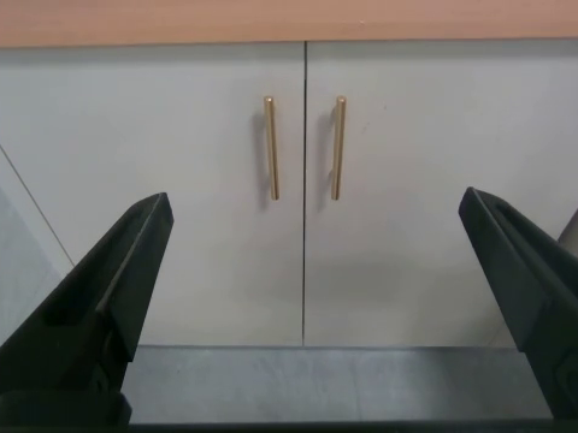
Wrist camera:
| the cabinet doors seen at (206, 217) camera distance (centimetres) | 55.3 |
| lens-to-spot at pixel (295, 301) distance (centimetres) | 69.9 |
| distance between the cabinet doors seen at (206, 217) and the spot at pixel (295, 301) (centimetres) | 24.6 |
